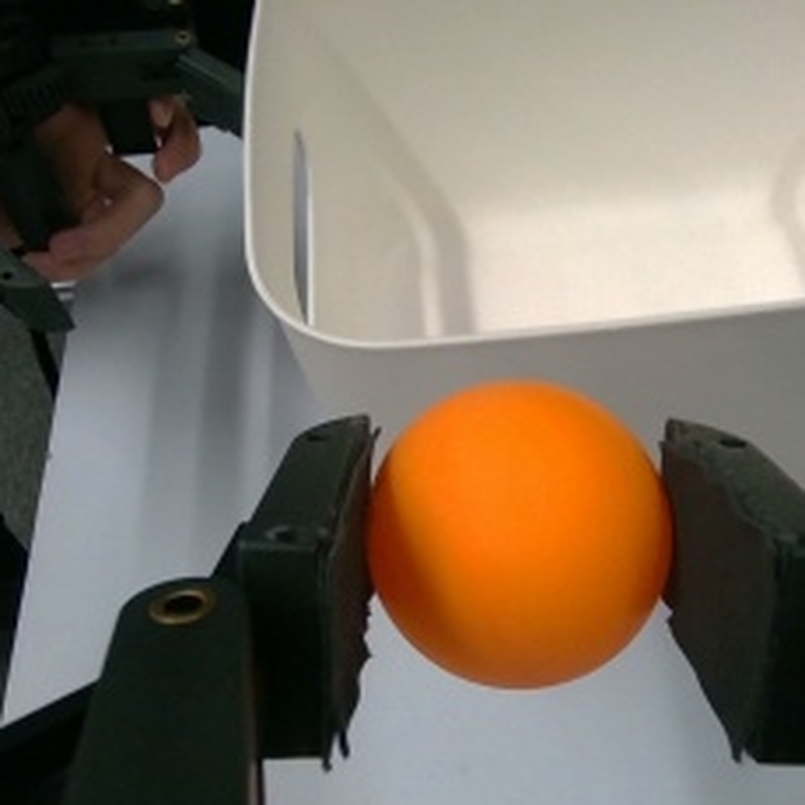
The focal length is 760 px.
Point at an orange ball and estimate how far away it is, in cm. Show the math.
Pixel: (519, 526)
Edges: (519, 383), (519, 687)
Size in pixels = 687 − 383 = 304 px
True size ≈ 3.6 cm
Distance from the camera = focal length × true size ÷ size in pixels = 760 × 3.6 ÷ 304 = 9.0 cm
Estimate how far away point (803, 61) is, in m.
0.326
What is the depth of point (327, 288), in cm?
28.7
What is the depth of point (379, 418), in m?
0.209
